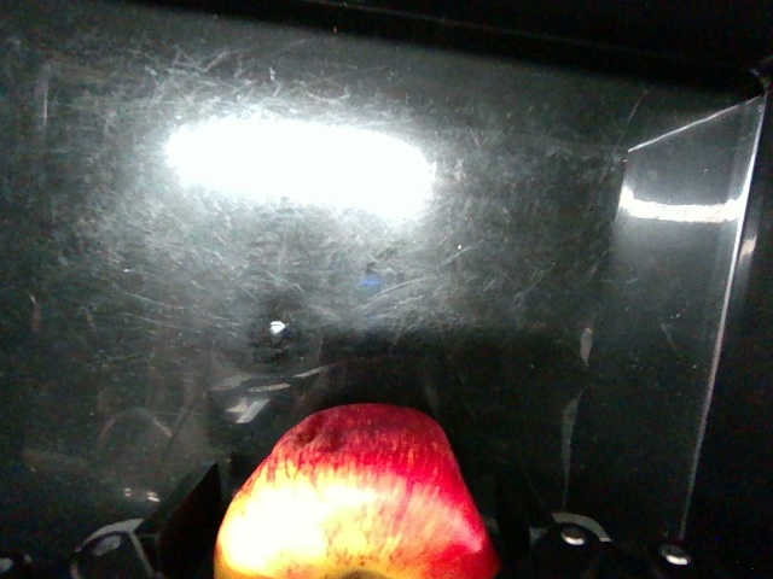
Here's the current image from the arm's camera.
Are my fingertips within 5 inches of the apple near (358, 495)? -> Yes
